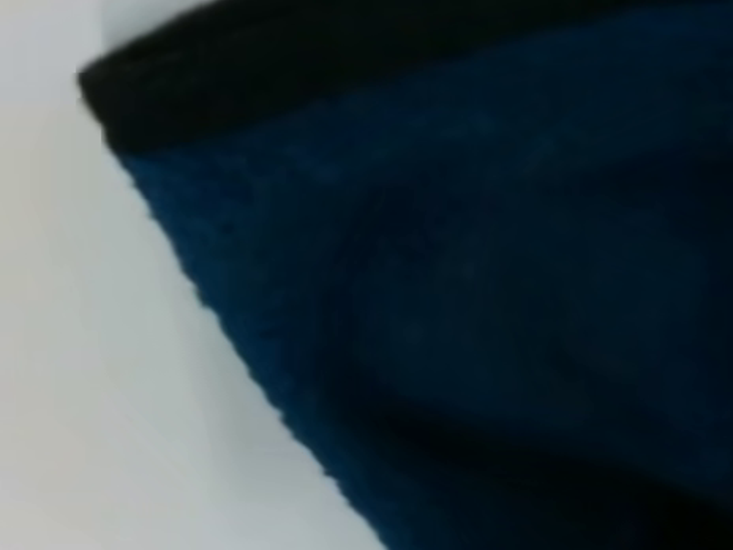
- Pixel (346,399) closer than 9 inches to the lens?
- yes
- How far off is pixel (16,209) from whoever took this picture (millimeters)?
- ~122 millimeters
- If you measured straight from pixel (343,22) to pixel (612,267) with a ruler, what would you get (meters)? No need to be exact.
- ~0.04 meters
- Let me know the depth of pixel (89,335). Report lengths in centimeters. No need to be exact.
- ~13 centimeters
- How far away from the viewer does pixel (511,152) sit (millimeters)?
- ~107 millimeters
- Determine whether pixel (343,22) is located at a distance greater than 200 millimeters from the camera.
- no
